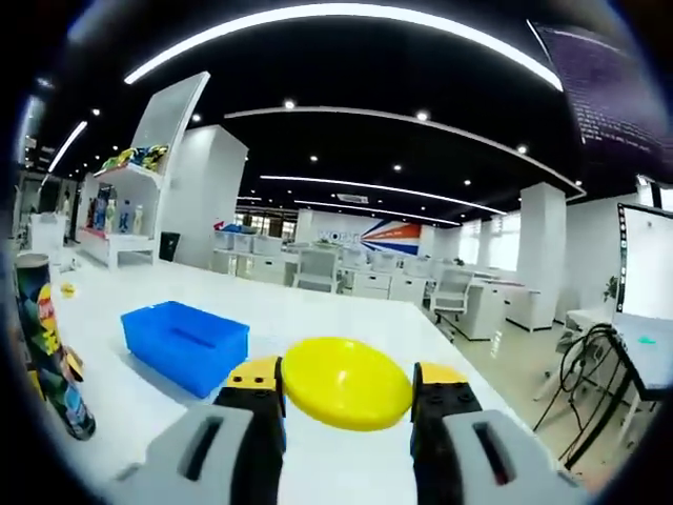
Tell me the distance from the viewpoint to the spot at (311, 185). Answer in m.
4.75 m
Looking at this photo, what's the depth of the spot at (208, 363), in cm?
24 cm
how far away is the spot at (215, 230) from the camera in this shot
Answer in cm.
256 cm
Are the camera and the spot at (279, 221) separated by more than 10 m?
no
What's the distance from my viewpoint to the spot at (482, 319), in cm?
240 cm
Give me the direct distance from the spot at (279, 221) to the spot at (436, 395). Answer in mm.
5084 mm
